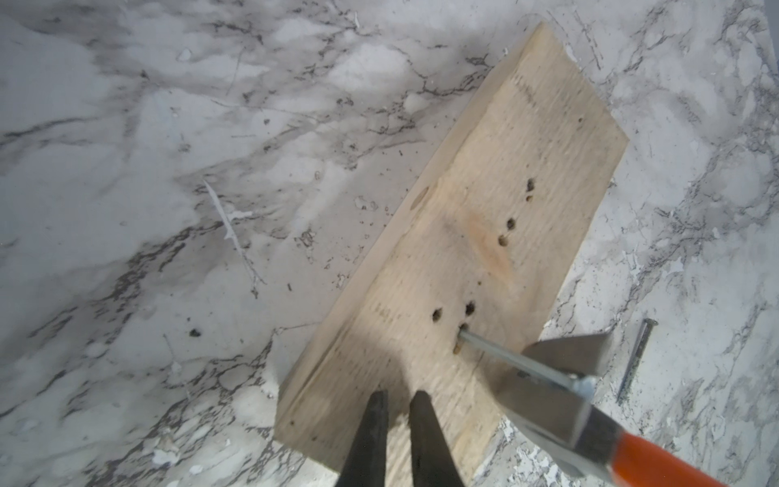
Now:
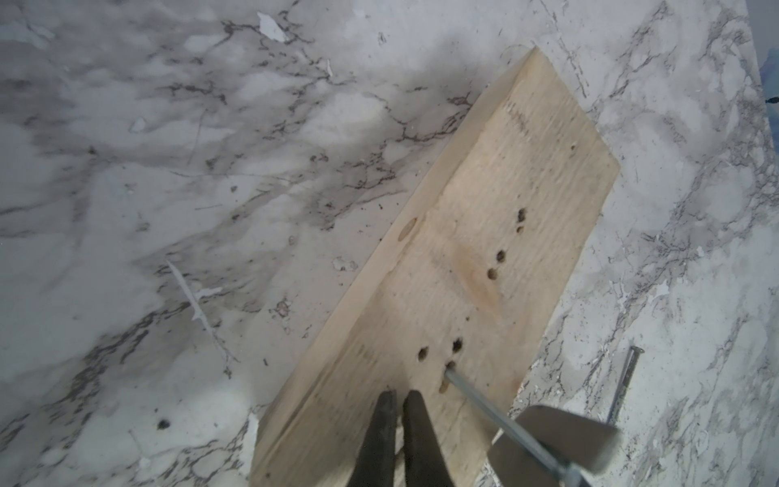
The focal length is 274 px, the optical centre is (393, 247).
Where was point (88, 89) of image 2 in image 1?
[145, 19]
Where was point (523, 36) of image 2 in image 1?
[539, 5]
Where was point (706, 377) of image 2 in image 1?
[723, 361]
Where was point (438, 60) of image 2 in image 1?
[457, 21]
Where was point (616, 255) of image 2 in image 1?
[629, 226]
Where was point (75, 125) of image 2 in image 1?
[130, 50]
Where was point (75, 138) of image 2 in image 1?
[132, 62]
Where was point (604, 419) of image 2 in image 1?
[616, 389]
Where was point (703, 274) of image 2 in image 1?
[719, 256]
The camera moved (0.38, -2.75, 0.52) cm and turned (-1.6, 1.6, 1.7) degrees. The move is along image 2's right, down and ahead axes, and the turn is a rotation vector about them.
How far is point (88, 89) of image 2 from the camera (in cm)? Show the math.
Match in image 1: (145, 19)
Lens distortion: small, but non-square pixels can throw off triangulation
Depth ≈ 8.3 cm
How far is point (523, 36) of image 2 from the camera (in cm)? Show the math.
Match in image 1: (539, 5)
Lens distortion: small, but non-square pixels can throw off triangulation
Depth ≈ 14.3 cm
